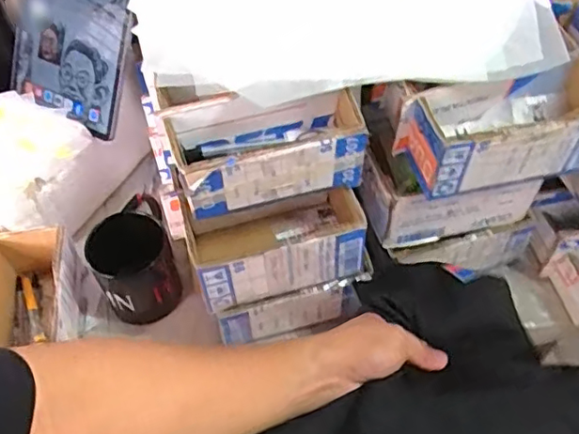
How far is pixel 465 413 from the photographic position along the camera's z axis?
17.96 inches

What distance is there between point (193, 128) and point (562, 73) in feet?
1.079

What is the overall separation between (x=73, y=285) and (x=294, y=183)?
0.929 ft

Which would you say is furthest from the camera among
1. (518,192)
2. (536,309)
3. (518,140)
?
(536,309)

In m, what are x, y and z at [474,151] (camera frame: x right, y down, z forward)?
(0.146, -0.052, 0.470)

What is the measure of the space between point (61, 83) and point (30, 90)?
2.25 inches

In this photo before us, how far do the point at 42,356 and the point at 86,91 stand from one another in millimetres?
383

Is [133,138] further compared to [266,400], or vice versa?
[133,138]

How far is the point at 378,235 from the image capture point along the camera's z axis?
590 mm

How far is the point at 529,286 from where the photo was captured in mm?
639

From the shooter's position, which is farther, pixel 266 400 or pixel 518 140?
pixel 518 140

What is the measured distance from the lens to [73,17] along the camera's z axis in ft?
2.072

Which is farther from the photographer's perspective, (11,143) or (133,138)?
(133,138)

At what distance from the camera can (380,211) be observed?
1.898 ft

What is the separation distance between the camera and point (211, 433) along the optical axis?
40.3 centimetres

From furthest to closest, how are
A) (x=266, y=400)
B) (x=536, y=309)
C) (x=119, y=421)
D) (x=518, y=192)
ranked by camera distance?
(x=536, y=309) > (x=518, y=192) > (x=266, y=400) > (x=119, y=421)

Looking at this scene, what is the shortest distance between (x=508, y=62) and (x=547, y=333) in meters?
0.290

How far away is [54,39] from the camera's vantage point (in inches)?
25.46

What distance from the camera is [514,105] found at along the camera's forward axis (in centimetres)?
53.0

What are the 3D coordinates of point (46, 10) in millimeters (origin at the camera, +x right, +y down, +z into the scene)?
(-276, -235, 655)

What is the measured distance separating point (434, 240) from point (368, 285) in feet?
0.295

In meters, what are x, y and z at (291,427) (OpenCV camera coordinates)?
(0.002, 0.160, 0.444)

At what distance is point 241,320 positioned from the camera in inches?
21.99
